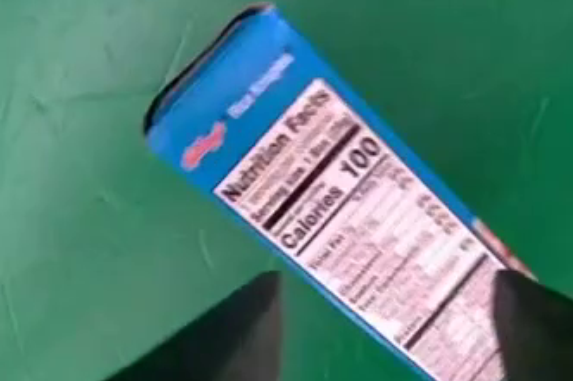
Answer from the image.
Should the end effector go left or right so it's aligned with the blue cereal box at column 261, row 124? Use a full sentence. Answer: The blue cereal box at column 261, row 124 lies to the gripper's left.
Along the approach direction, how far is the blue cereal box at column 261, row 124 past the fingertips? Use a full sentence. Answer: The gripper's remaining advance to be level with the blue cereal box at column 261, row 124 is 30 mm.
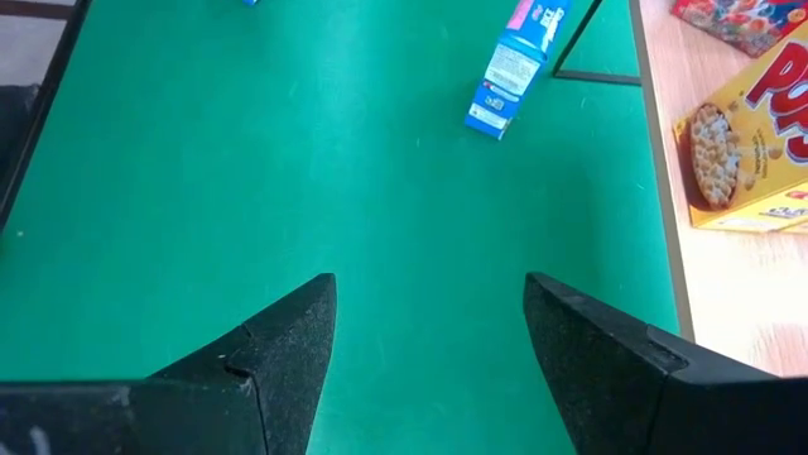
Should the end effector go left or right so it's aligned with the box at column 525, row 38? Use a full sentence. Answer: The box at column 525, row 38 lies to the gripper's right.
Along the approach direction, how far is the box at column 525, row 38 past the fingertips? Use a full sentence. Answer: The gripper's remaining advance to be level with the box at column 525, row 38 is 242 mm.
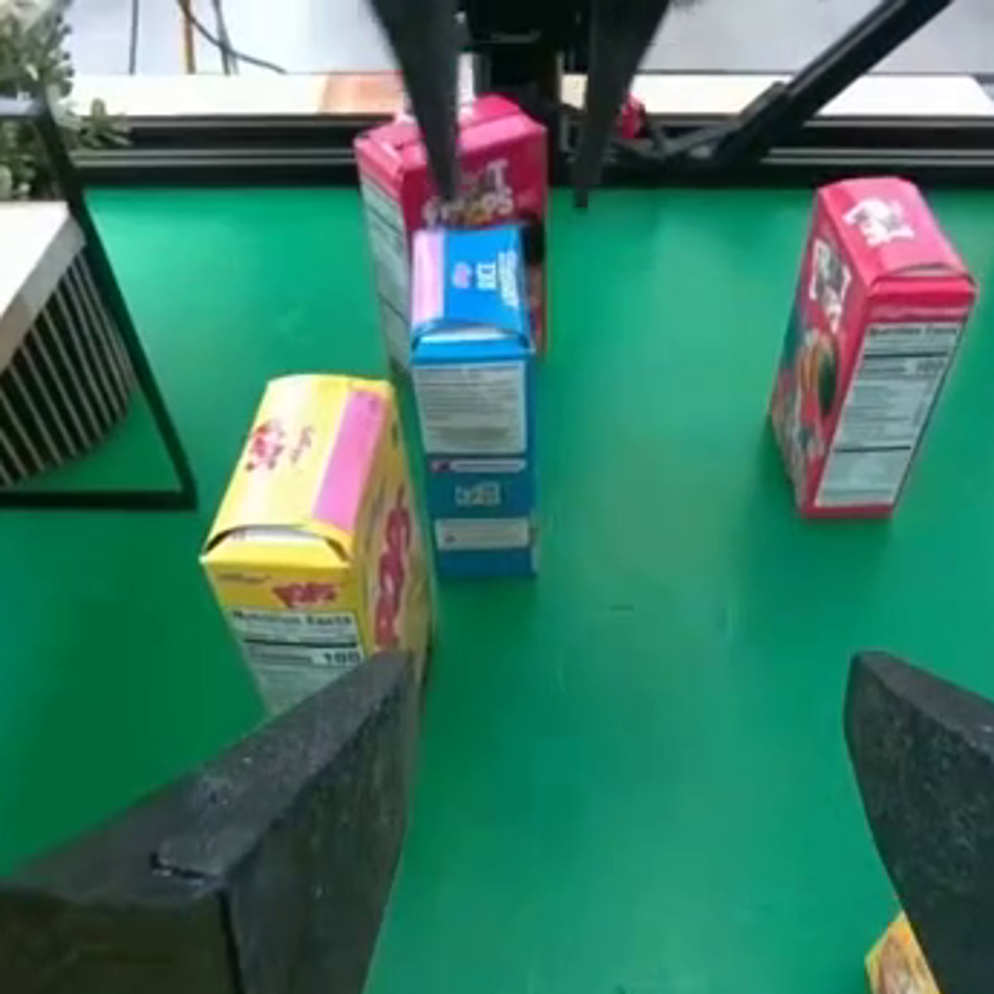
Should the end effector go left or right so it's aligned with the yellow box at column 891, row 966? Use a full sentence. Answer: The yellow box at column 891, row 966 lies to the gripper's right.
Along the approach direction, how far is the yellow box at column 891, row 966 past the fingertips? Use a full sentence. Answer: The gripper's remaining advance to be level with the yellow box at column 891, row 966 is 113 mm.
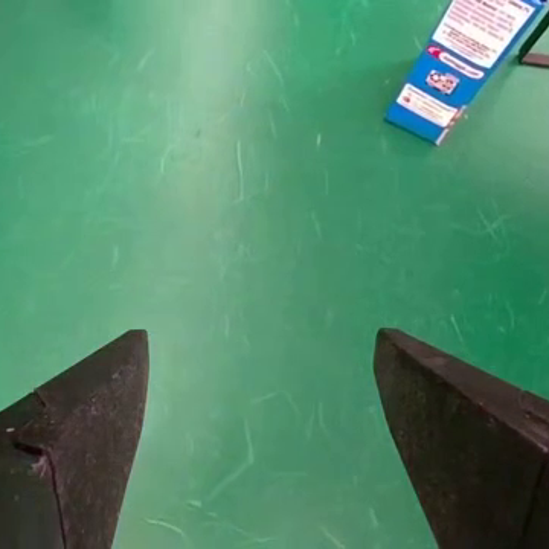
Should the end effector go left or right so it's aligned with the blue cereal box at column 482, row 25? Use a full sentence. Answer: The blue cereal box at column 482, row 25 lies to the gripper's right.
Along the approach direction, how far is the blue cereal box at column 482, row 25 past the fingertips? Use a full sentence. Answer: The gripper's remaining advance to be level with the blue cereal box at column 482, row 25 is 191 mm.
